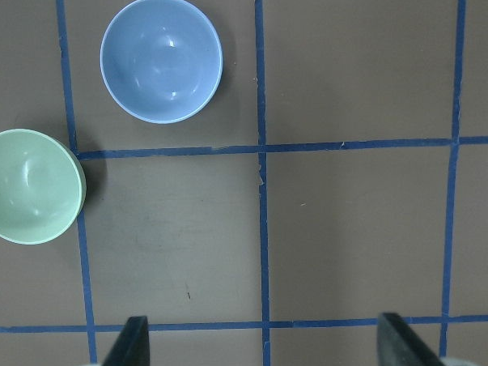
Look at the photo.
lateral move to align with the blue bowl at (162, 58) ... left: 9.8 cm
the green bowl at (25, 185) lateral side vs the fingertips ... left
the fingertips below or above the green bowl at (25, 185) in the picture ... below
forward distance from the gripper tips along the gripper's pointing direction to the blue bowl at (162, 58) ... 31.4 cm
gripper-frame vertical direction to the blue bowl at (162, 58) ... up
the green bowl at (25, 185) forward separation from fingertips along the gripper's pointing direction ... 32.0 cm
